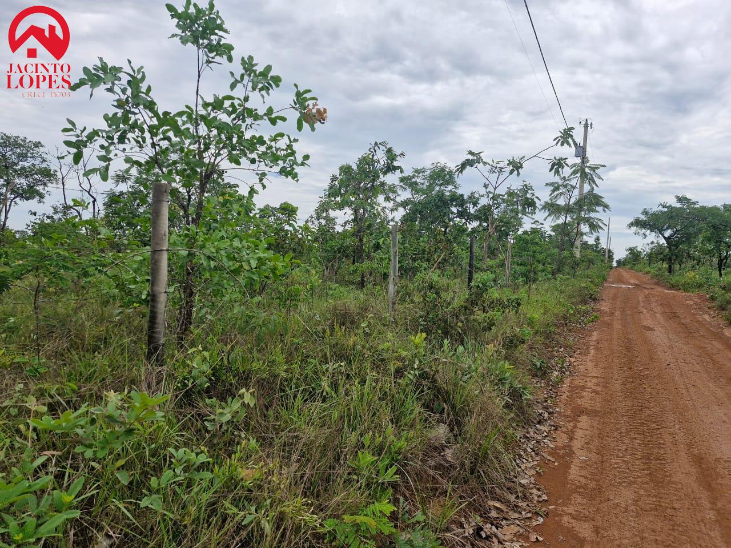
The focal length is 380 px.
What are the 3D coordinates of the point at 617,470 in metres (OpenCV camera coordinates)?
(2.29, 1.78, 3.44)

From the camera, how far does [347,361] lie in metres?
3.71

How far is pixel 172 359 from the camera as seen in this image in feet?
9.62

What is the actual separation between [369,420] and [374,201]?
6526mm

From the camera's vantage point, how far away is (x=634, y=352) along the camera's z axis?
7137 mm

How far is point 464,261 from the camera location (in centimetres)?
1093

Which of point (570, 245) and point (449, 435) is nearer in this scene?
point (449, 435)

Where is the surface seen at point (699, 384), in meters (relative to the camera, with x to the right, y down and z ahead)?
(4.84, 1.60, 5.48)

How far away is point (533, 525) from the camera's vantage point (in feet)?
9.29

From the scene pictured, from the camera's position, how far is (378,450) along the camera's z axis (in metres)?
2.88

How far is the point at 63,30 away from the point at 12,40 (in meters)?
0.53

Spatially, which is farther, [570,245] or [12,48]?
[570,245]

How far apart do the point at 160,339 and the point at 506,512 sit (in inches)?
116

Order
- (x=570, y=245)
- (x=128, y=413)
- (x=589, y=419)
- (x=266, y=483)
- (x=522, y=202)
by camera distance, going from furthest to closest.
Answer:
(x=570, y=245)
(x=522, y=202)
(x=589, y=419)
(x=266, y=483)
(x=128, y=413)

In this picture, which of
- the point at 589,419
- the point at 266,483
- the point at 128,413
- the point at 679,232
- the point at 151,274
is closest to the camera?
the point at 128,413

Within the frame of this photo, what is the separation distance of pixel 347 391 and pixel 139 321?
73.2 inches

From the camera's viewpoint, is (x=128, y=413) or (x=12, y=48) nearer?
(x=128, y=413)

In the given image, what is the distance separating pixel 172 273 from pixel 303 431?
1777 mm

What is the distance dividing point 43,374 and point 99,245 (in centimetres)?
92

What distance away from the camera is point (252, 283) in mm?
3557

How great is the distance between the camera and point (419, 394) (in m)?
3.64

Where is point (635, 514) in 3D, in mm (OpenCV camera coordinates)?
(2033, 1810, 2854)

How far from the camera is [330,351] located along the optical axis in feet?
12.2
